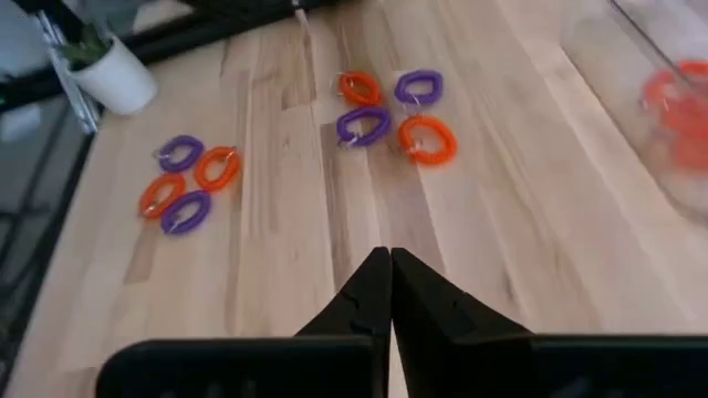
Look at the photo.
How far is pixel (257, 293) from where the picture was taken? I need it in centimetres. Answer in JSON. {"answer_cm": 30.3}
Guess how far pixel (121, 333) is from the lens. I need it in centimetres. Answer in JSON. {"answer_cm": 32.0}
Which is further into the scene, pixel (194, 234) or pixel (418, 284)? Answer in JSON. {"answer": "pixel (194, 234)"}
How much is the distance from pixel (257, 293) to pixel (418, 284)? I need it in centimetres. Answer in JSON. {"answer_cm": 25.2}
Does pixel (209, 261) lie beyond 62cm of the camera? Answer in JSON. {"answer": false}
How far is pixel (611, 37) from me, looking through this camera? I need it in centimetres. Answer in JSON. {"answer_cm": 34.0}
Judging from the image, how far is pixel (611, 37) from pixel (676, 43)? I need it in centimetres. Answer in JSON. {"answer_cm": 5.0}
How far off is pixel (209, 261) from pixel (194, 234)? I need it in centimetres. Answer in JSON. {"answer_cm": 3.8}
